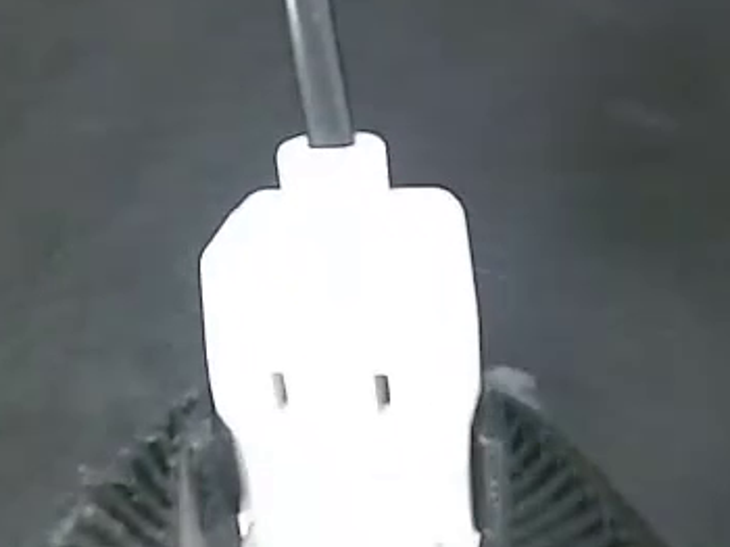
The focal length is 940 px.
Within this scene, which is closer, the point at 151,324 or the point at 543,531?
the point at 543,531

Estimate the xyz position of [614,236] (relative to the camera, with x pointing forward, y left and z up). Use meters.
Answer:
(0.204, -0.054, 0.008)

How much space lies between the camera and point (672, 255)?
206 mm

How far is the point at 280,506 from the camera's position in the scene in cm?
12.1

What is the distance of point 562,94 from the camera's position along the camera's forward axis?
0.196m

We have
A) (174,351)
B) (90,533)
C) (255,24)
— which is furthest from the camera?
(174,351)

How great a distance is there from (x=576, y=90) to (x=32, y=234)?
0.119 metres

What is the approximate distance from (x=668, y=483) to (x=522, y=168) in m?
0.085

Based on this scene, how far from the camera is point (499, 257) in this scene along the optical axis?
206 mm

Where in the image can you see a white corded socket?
(345, 291)

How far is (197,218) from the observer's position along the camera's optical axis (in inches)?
8.02

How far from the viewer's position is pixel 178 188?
20.2 centimetres

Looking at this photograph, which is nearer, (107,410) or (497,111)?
(497,111)

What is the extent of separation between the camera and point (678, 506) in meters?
0.224

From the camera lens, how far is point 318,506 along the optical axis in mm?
120

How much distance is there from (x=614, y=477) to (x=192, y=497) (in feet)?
0.463

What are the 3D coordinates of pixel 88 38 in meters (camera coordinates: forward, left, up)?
(0.193, 0.055, 0.047)
